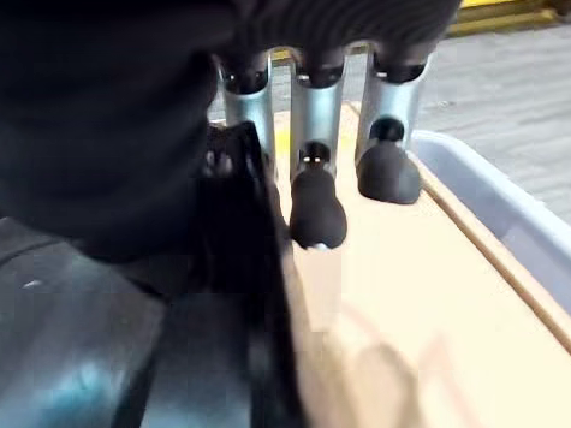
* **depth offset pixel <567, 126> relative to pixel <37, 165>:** 1197 mm
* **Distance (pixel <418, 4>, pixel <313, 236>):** 54 mm
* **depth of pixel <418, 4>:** 74 mm
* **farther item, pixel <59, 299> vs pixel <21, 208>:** pixel <59, 299>
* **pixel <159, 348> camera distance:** 122 mm
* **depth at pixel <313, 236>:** 98 mm
